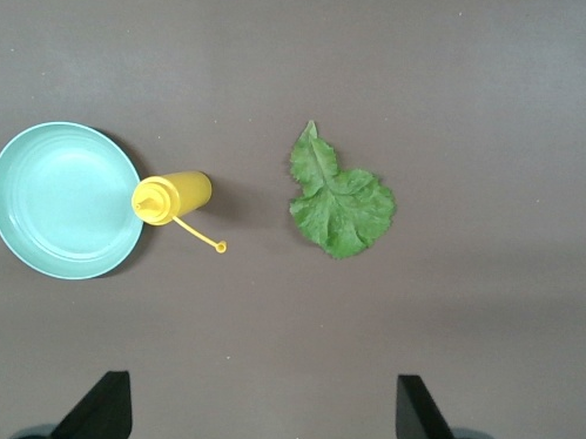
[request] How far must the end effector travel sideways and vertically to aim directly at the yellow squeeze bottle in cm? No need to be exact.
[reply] left: 11, up: 5
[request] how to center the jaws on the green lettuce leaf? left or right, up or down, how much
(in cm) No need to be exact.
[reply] right: 7, up: 4
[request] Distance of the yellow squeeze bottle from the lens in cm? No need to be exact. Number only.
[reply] 43
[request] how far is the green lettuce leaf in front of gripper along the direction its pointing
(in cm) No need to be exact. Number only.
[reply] 41
